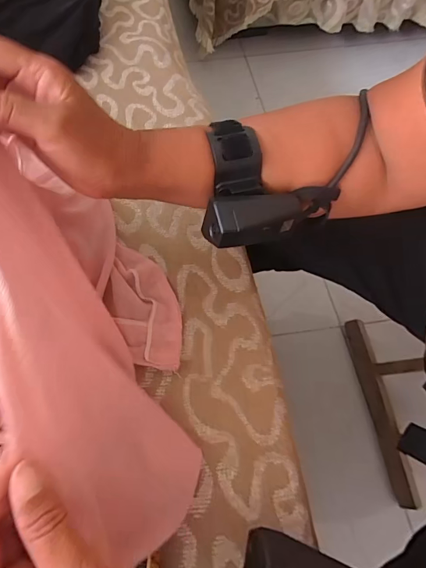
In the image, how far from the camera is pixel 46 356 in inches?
8.78

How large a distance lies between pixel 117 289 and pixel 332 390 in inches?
23.04

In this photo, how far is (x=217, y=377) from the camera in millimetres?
351

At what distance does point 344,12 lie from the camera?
0.934 m

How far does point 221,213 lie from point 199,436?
0.590 ft

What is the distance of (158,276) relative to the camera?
1.173 ft

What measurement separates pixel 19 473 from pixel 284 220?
22.2cm

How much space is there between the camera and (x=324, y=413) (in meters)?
0.787

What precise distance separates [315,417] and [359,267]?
1.320ft

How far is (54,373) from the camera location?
8.99 inches

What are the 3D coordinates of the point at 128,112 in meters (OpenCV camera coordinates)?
(-0.110, -0.221, 0.442)

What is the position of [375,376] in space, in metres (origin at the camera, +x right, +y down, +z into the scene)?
(0.280, 0.150, 0.799)

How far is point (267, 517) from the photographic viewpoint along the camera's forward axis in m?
0.329

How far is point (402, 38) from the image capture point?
1.048 metres

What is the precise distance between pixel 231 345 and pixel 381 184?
0.184 m

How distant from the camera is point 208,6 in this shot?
842 mm

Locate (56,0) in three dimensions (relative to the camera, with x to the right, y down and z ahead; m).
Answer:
(-0.213, -0.387, 0.434)
